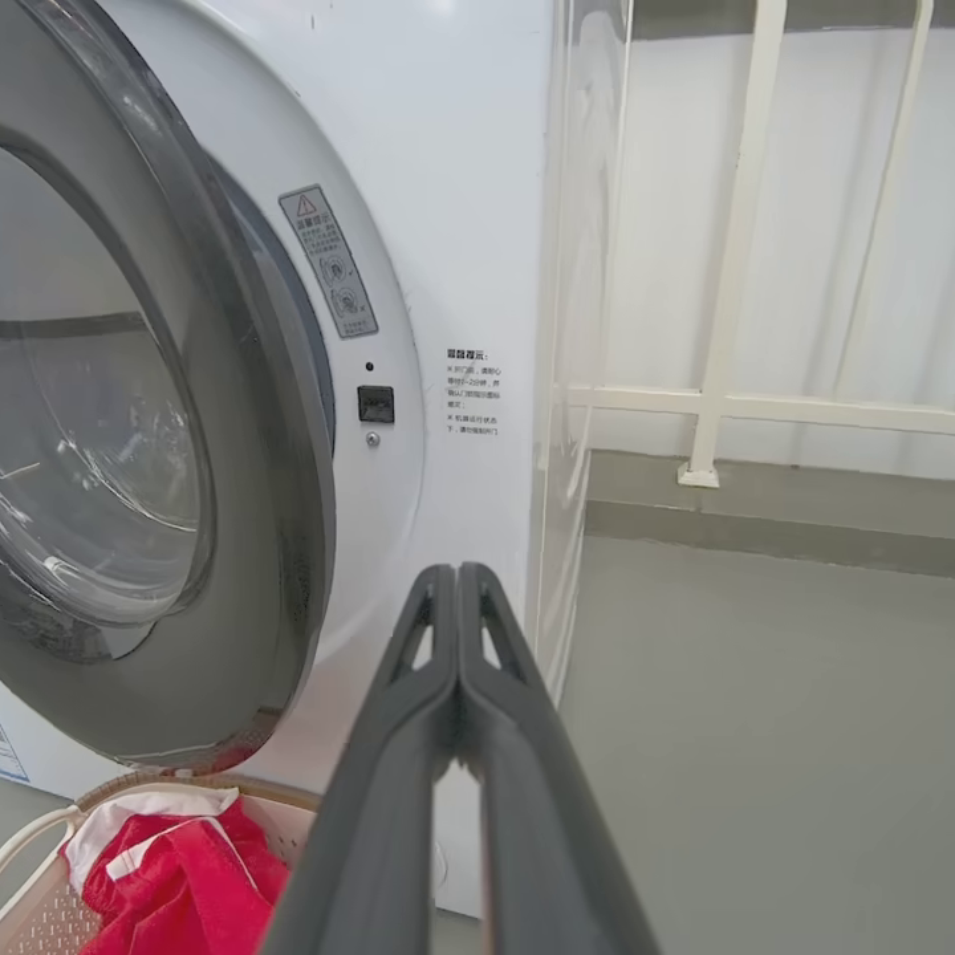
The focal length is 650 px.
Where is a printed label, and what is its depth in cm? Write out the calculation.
Location: (308, 214)
Edge pixels: (298, 190), (362, 334)
Size in pixels = √((362 - 298)² + (334 - 190)²) = 158 px
Actual size ≈ 8.3 cm
Distance = focal length · actual size / size in pixels = 650 · 8.3 / 158 = 34.1 cm
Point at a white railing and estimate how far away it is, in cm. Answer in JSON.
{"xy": [833, 409], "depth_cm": 114.9}
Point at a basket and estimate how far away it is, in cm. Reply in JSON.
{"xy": [43, 923], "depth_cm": 49.3}
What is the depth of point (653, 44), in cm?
104.2
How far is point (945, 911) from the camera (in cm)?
55.9
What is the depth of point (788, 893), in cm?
58.7
